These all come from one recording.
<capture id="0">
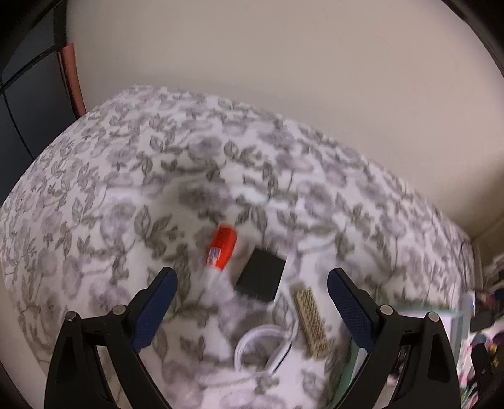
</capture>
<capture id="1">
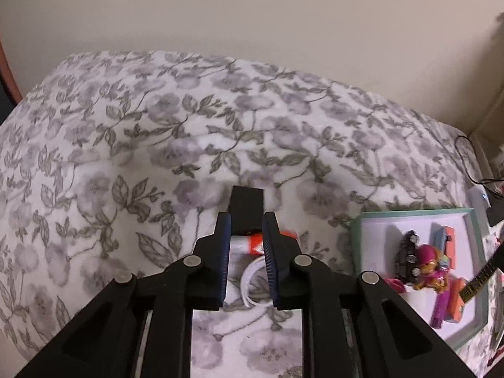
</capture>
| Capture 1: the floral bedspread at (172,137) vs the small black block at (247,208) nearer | small black block |
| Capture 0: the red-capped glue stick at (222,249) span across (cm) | 2.5 |
